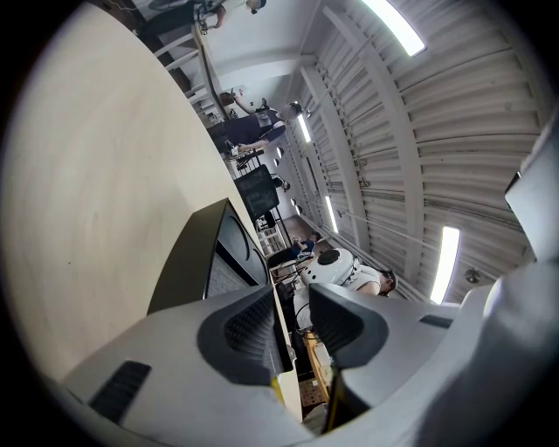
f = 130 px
What distance separates point (175, 158) from the camera?
0.21 m.
In terms of depth, which comes first from the camera: point (348, 119) or point (389, 310)?
Point (389, 310).
How far is point (178, 264) from me, looking through this camera?
0.12 m.
